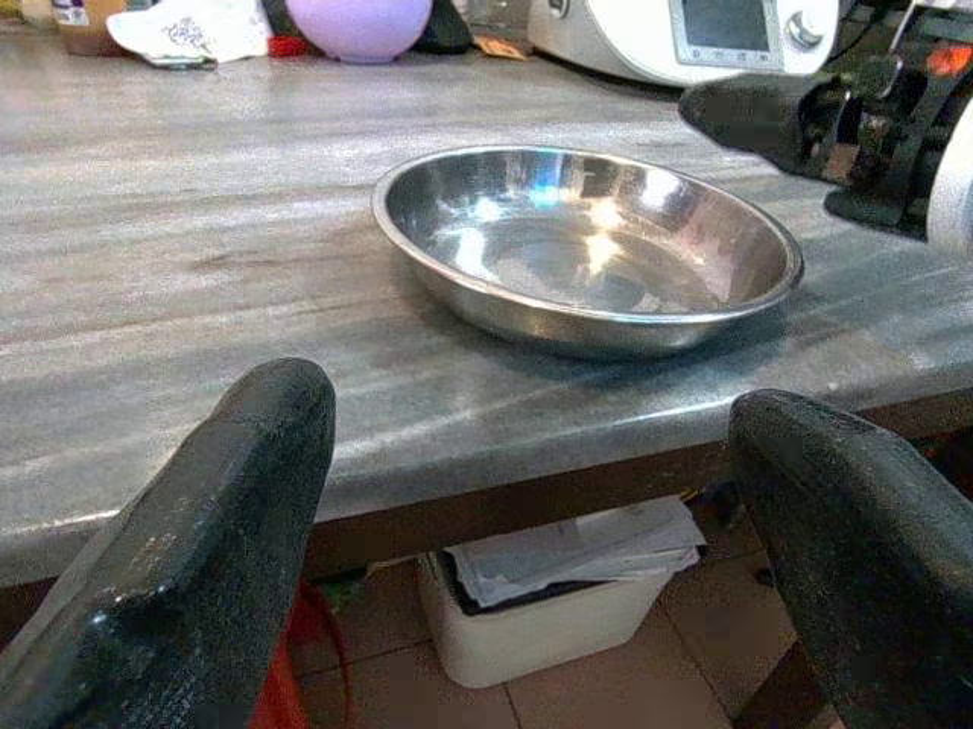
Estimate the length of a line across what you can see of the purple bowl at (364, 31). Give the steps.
True span ≈ 10.7 cm
Opposite edges: (301, 31), (421, 31)
Span in pixels = 421 − 301 = 120 px
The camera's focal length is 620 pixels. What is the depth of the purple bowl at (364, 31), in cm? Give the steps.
Depth = focal length × true span ÷ span in pixels = 620 × 10.7 ÷ 120 = 55.3 cm
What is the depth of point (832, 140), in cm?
21.2
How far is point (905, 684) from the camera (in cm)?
6.2
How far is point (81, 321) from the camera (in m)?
0.198
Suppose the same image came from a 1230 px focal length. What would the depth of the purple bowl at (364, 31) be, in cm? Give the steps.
Depth = focal length × true span ÷ span in pixels = 1230 × 10.7 ÷ 120 = 109.7 cm
